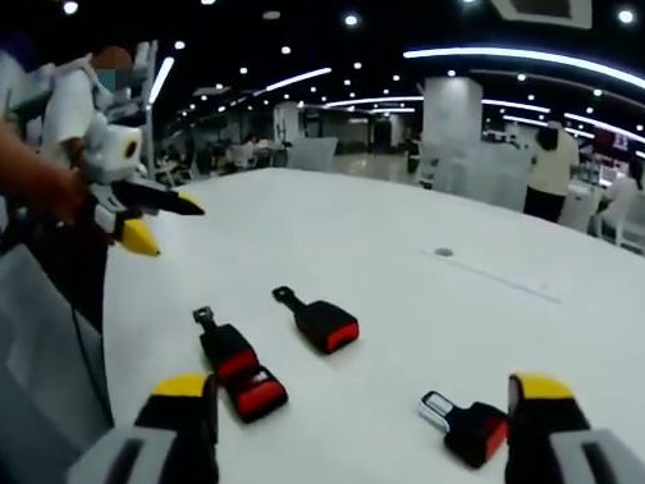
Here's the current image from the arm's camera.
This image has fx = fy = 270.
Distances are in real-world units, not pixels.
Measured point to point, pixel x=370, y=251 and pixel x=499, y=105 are 6.630m apart.
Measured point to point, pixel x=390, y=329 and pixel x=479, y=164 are 1.138m apart.
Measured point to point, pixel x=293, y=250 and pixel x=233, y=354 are 0.317m apart.
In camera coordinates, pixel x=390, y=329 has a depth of 0.313m.
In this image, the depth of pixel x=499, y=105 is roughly 4.715m.
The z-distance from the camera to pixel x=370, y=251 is 0.529m.
